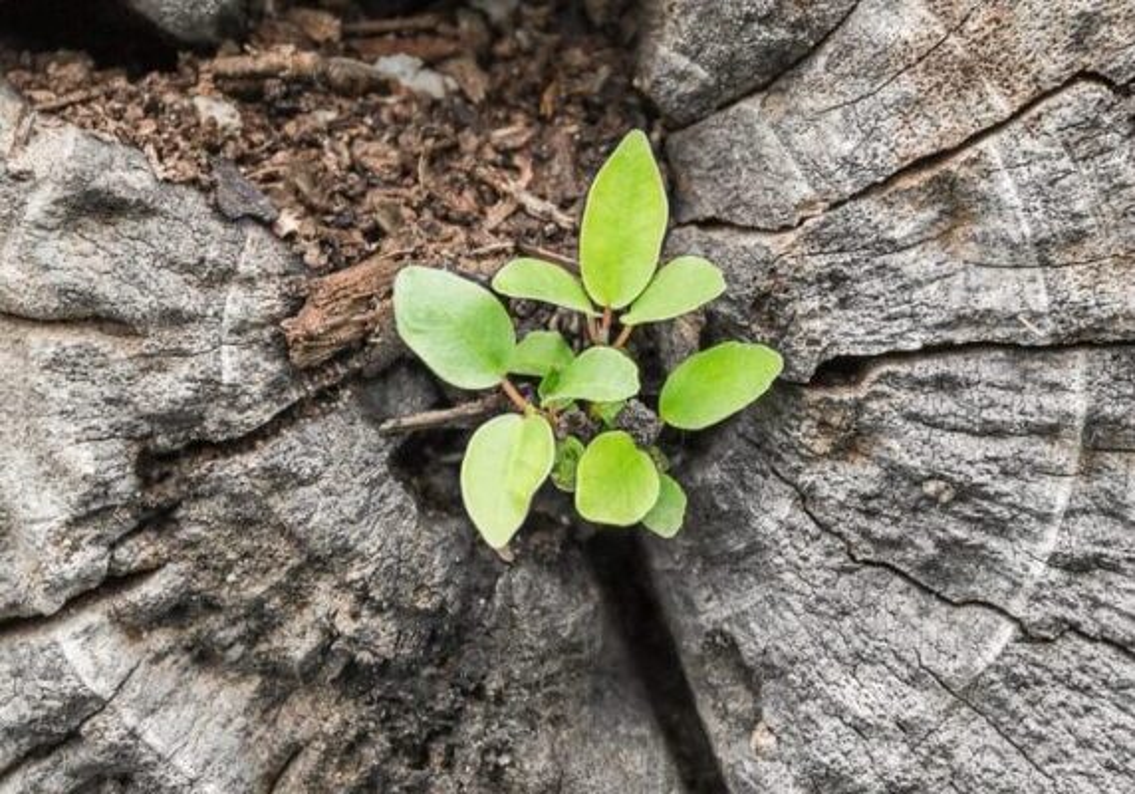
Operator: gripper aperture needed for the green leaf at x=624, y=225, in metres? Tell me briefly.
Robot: Close to 0.018 metres.
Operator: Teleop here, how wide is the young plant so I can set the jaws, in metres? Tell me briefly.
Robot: The young plant: about 0.091 metres.
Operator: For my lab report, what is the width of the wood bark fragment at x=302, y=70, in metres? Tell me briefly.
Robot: Around 0.006 metres, I'd say.
